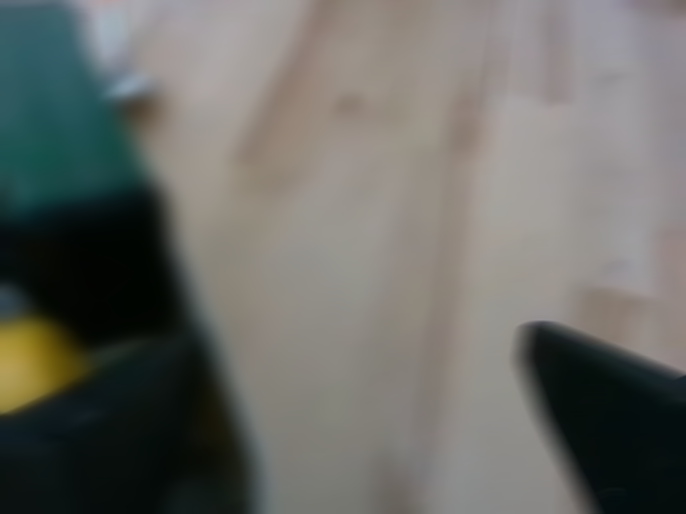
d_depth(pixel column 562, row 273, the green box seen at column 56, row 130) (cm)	13
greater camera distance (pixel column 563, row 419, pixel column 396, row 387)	pixel column 396, row 387
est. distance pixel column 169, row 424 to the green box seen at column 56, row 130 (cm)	6
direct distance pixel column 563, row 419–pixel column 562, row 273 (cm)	15
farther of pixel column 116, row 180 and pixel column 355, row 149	pixel column 355, row 149
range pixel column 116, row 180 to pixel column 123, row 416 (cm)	5
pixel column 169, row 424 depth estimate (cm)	9
